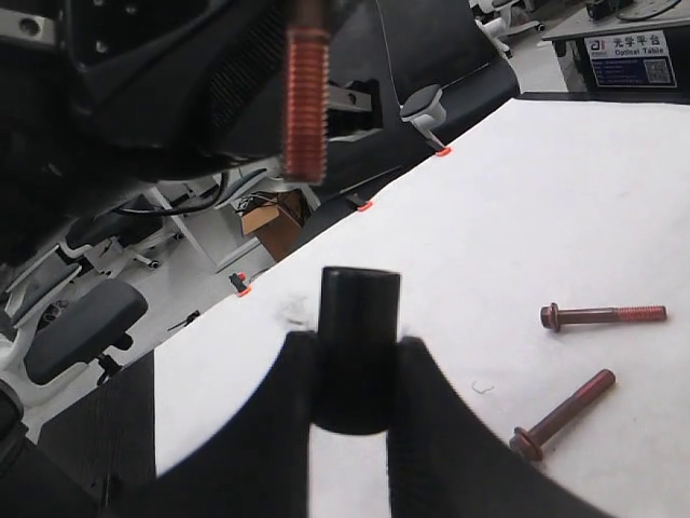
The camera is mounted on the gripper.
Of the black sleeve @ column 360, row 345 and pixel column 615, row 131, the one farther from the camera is pixel column 615, row 131.
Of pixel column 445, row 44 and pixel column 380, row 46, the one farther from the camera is pixel column 445, row 44.
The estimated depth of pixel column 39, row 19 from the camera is 13.5 cm.
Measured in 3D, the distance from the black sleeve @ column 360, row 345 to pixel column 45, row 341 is 194.4 cm.
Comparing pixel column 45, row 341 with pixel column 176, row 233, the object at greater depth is pixel column 176, row 233.
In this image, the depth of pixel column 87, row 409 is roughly 63.5 cm.
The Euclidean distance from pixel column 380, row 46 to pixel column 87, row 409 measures 117.9 cm.
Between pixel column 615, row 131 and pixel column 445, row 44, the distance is 155.0 cm.
